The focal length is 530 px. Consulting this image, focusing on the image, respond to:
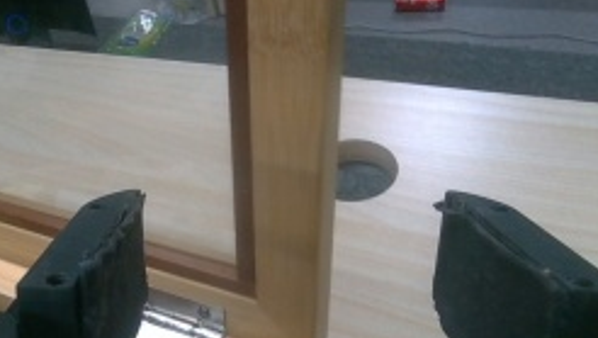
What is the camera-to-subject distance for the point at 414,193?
288 millimetres

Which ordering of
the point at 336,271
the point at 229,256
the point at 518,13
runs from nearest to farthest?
the point at 229,256 < the point at 336,271 < the point at 518,13

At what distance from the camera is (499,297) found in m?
0.08

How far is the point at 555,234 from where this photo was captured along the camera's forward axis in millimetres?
262

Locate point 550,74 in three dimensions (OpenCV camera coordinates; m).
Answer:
(0.599, -0.226, 1.346)

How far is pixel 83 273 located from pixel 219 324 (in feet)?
0.31

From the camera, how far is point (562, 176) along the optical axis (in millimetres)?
288

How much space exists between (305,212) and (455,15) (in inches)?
61.79

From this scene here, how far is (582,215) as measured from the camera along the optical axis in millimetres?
270

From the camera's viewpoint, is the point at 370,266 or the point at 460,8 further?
the point at 460,8

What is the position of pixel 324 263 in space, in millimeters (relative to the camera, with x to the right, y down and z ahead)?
(6, 25, 140)

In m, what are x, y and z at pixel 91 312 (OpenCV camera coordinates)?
(-0.028, 0.019, 0.068)

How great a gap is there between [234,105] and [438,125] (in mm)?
224

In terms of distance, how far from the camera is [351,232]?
274 mm

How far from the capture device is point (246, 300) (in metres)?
0.15

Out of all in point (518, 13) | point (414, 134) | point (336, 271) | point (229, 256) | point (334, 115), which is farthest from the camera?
point (518, 13)

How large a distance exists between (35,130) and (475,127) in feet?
0.80

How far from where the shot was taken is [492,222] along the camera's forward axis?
3.46 inches

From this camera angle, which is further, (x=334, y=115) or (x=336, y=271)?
(x=336, y=271)

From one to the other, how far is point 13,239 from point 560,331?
174mm

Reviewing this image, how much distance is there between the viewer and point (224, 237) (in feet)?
0.49

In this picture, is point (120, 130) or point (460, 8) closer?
point (120, 130)
